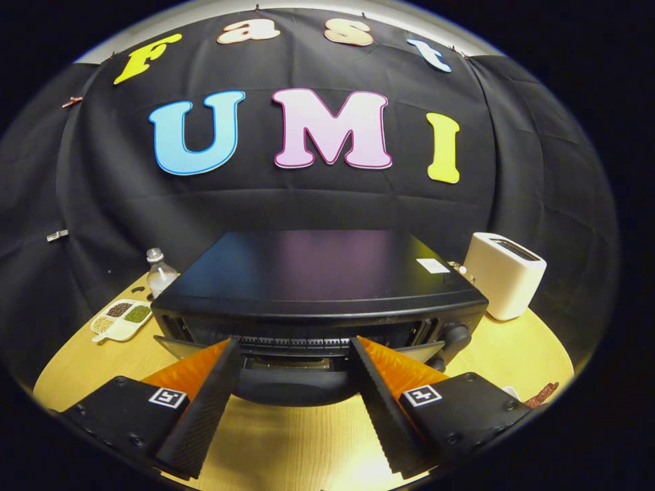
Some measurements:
Checking: how far is the black toaster oven at (314, 272) from my camera right now (cm)? Tell me briefly.
=> About 22.4 centimeters.
Give me the range from the camera to the surface at (256, 170). [cm] Tell me briefly.
=> Depth: 59.2 centimeters.
Looking at this photo, what's the depth of the surface at (330, 114) (cm)? Tell me briefly.
=> Roughly 57.3 centimeters from the viewpoint.
Compute the depth of the surface at (126, 273) in camera coordinates. [cm] Tell me briefly.
=> Its depth is about 51.9 centimeters.
Which has the larger depth value, the surface at (214, 264) or the surface at (226, 184)? Tell me briefly.
=> The surface at (226, 184), I'd say.
I need to know if the surface at (421, 146) is closer than 160 centimeters to the camera. Answer yes or no.
=> Yes.
Report the depth value at the surface at (371, 246). [cm] Tell me briefly.
=> The surface at (371, 246) sits about 29.7 centimeters away.
